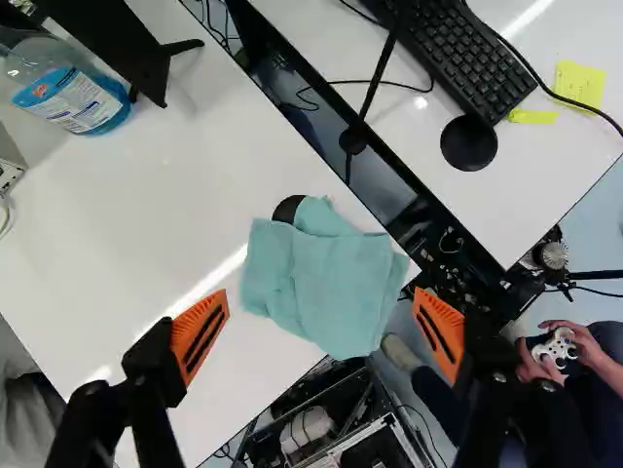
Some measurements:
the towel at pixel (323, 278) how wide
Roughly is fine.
That'd be about 25 centimetres.

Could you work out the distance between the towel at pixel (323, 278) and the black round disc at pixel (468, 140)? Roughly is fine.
About 30 centimetres apart.

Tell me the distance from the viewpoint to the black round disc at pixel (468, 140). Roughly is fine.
About 35 centimetres.

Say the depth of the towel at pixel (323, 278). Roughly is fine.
It's about 32 centimetres away.

